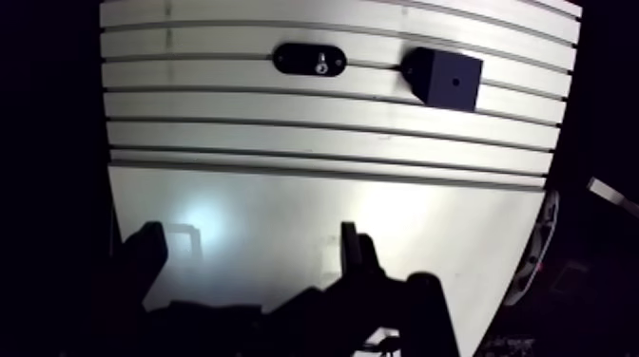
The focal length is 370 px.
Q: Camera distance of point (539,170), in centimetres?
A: 58.6 cm
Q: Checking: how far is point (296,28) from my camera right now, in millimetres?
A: 482 mm
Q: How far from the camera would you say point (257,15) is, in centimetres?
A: 47.0 cm
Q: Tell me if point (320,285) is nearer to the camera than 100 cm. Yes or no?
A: yes
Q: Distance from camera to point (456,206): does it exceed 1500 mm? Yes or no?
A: no
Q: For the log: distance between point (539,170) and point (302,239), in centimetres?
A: 45.7 cm
